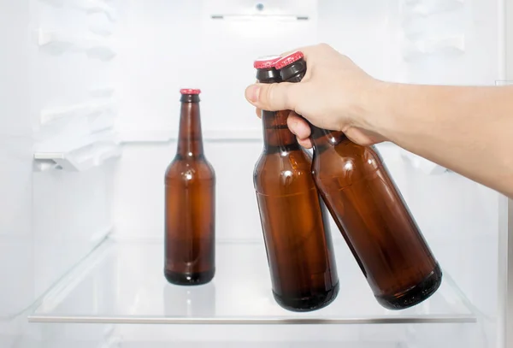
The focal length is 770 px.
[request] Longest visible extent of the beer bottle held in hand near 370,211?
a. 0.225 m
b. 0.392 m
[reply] a. 0.225 m
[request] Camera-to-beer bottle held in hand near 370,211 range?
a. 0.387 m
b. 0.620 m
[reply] b. 0.620 m
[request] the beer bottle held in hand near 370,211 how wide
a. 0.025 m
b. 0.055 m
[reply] b. 0.055 m
